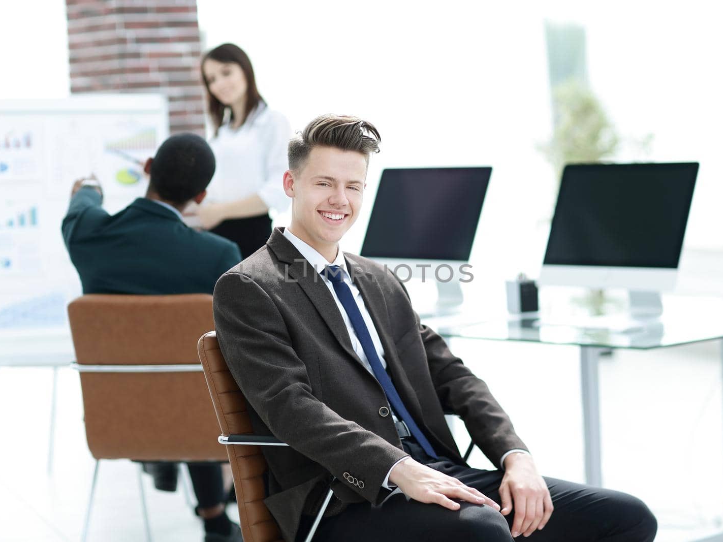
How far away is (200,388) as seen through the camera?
203 inches

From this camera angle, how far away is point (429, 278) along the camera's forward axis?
6743 millimetres

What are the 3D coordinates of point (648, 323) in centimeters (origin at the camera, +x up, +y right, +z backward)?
(-17, 91, -550)

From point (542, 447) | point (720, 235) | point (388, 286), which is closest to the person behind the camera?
point (388, 286)

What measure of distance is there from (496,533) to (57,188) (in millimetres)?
4876

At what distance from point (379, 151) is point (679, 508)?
10.3ft

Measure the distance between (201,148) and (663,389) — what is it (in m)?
5.42

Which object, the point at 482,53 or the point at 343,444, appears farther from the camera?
the point at 482,53

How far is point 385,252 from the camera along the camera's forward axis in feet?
23.1

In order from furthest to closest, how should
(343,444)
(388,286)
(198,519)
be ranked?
(198,519) → (388,286) → (343,444)

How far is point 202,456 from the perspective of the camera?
5.23 m

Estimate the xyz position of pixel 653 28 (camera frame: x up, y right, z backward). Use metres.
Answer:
(1.72, 2.08, -12.38)

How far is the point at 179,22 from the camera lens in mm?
9684

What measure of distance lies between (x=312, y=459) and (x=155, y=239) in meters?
1.99

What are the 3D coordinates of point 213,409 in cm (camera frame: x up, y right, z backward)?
(-42, -45, -525)

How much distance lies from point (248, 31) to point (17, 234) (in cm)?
506

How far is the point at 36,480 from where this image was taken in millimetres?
7690

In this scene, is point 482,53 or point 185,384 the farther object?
point 482,53

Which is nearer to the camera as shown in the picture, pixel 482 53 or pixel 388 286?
pixel 388 286

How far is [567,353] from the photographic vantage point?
12326 mm

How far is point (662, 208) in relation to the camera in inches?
233

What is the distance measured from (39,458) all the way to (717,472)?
3221 millimetres

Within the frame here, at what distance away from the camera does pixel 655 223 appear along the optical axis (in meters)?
5.91
